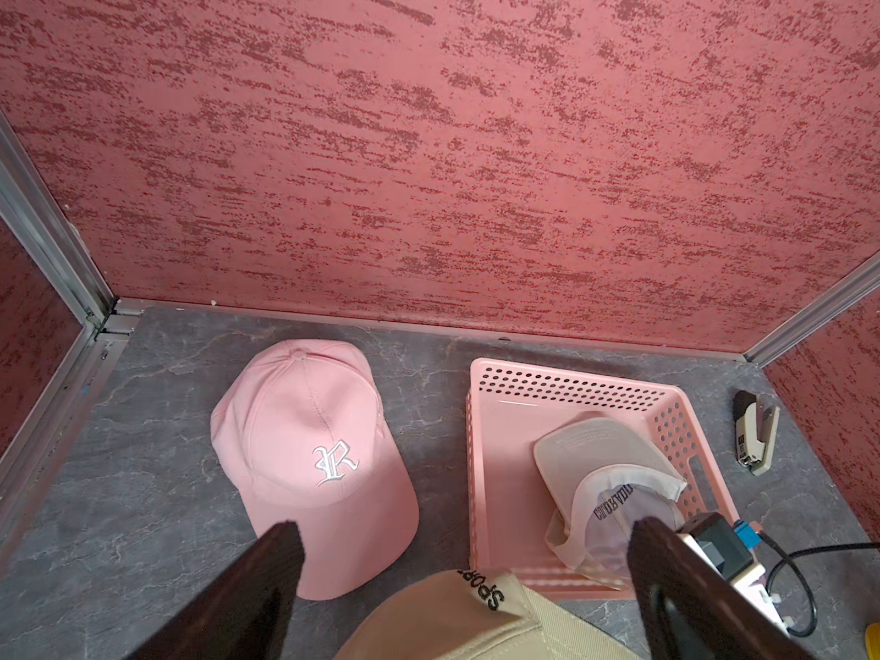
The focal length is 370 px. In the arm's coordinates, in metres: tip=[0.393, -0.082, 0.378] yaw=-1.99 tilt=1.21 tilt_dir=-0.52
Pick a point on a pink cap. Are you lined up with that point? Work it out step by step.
Pink cap: at (312, 445)
Spot straight below the gripper: (365, 642)
Offset right in the picture: about -0.081 m
Offset up in the picture: about 0.135 m
Picture right, in the arm's axes = (cos(yaw), sin(yaw)) = (cos(-1.99), sin(-1.99)) = (-0.407, -0.913)
Picture up, in the arm's axes = (-sin(yaw), cos(yaw)) = (0.913, -0.407)
Move = offset right * picture right + offset up * picture up = -0.081 * (-0.407, -0.913) + 0.135 * (0.913, -0.407) = (0.156, 0.019) m
Target = tip + move = (0.393, -0.082) + (0.156, 0.019) = (0.549, -0.063) m
Length of the move = sqrt(0.156^2 + 0.019^2) = 0.157 m
Lined up (within 0.02 m)? 0.157 >= 0.02, so no
